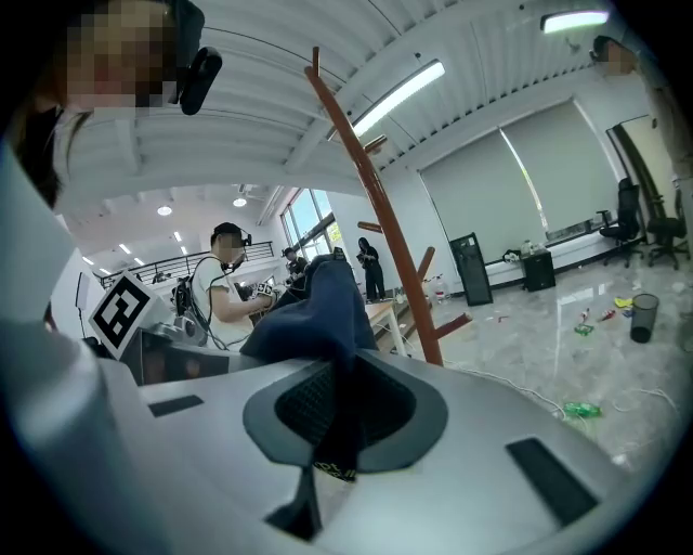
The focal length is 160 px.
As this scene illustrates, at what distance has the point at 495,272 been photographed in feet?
7.447

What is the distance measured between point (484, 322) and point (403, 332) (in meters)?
1.077

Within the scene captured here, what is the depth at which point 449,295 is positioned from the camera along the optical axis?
288.8 cm

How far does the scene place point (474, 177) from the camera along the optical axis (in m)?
2.181

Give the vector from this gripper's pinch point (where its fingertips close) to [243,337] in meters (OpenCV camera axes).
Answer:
(-0.615, 0.323, 0.723)

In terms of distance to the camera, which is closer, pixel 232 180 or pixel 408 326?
pixel 232 180

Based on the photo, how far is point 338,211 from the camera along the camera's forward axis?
4379 millimetres

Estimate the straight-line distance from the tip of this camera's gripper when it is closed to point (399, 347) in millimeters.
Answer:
1442

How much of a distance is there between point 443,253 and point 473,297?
1041mm

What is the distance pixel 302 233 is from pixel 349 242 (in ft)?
9.615

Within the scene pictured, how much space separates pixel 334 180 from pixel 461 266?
105.19 inches

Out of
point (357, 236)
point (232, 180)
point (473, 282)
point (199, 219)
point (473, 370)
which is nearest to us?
point (473, 370)

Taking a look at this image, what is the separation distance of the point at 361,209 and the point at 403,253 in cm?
390.9

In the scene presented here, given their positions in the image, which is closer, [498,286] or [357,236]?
[498,286]

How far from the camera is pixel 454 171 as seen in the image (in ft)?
7.875

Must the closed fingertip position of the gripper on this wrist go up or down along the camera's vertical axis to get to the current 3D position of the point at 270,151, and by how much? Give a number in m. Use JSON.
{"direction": "up", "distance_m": 1.713}

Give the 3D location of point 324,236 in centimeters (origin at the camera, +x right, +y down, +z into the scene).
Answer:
(-87.1, -130.6, 567.8)

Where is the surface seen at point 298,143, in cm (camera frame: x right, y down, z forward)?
(-68.0, -174.9, 181.1)

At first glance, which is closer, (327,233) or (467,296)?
(467,296)

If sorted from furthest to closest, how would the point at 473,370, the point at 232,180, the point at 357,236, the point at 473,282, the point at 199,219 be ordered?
1. the point at 199,219
2. the point at 357,236
3. the point at 473,282
4. the point at 232,180
5. the point at 473,370

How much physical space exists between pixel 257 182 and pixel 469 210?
3.485 m

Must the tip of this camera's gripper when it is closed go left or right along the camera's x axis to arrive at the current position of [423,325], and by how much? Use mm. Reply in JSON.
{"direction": "right", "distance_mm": 143}

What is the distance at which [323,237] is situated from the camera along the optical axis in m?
5.716

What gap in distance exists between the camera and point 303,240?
6.442m

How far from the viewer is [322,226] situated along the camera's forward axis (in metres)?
5.511

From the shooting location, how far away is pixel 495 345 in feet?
3.915

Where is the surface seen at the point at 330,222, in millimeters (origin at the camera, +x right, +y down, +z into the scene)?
(-603, -1698, 5298)
